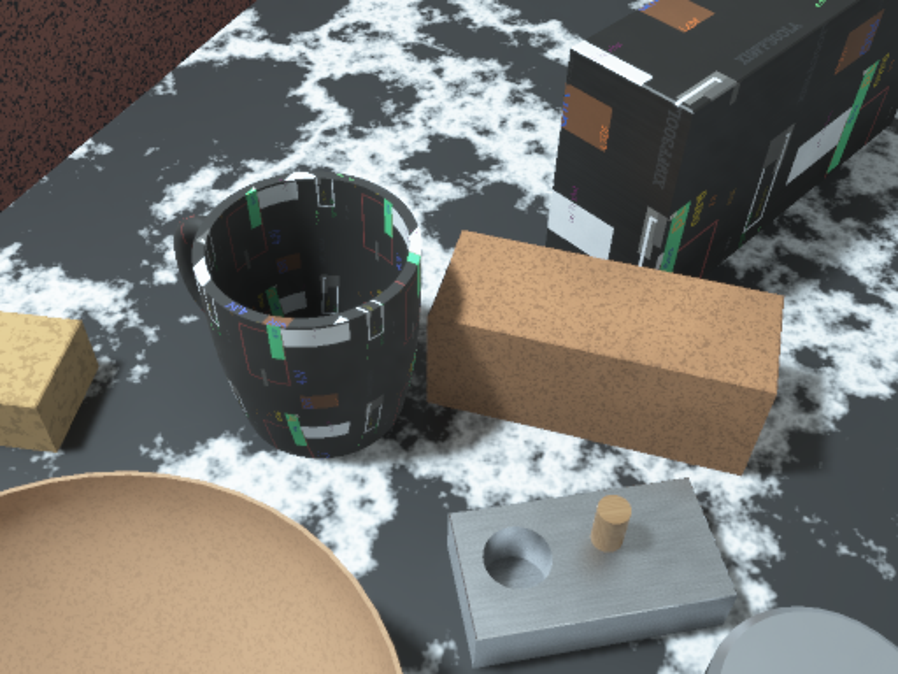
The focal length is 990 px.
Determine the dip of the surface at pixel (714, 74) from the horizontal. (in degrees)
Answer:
0
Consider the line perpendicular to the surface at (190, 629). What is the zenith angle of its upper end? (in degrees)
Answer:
41
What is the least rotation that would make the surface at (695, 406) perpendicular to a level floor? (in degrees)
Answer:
0
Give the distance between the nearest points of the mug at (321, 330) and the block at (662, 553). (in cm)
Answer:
5.8
